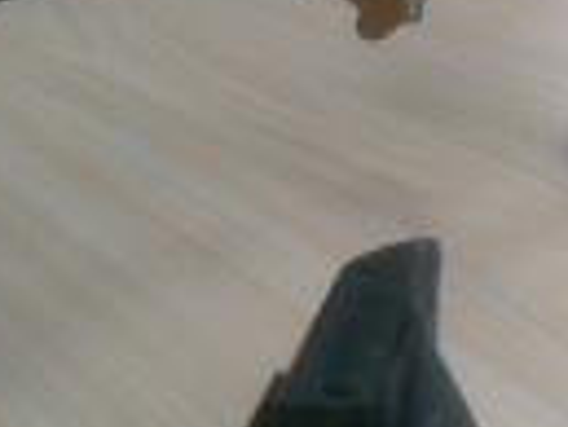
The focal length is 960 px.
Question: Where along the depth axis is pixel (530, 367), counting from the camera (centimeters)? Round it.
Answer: Close to 25 centimeters.

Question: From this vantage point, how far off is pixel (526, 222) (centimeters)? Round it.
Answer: About 31 centimeters from the camera.

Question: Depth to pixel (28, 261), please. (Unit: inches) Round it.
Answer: I'd say 13 inches.

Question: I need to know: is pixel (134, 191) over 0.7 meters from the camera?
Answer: no

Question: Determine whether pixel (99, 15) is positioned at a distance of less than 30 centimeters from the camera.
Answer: no

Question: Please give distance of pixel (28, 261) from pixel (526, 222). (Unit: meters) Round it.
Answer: I get 0.16 meters.

